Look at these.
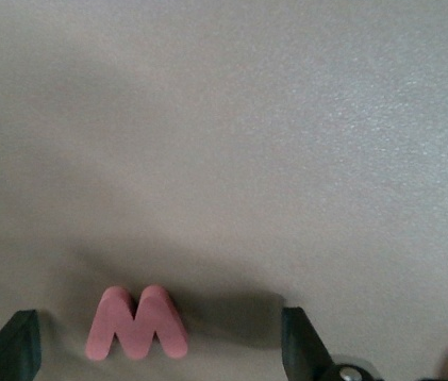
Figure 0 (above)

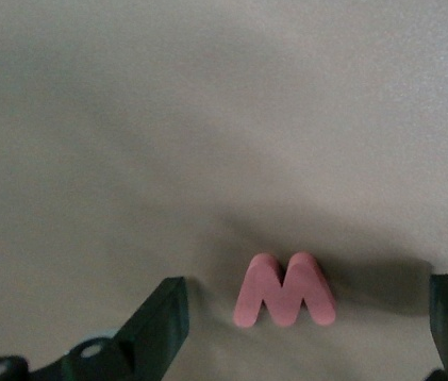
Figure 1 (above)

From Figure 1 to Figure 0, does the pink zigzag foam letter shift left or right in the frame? left
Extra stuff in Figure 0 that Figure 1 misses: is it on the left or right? right
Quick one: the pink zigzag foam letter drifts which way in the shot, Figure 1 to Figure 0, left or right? left
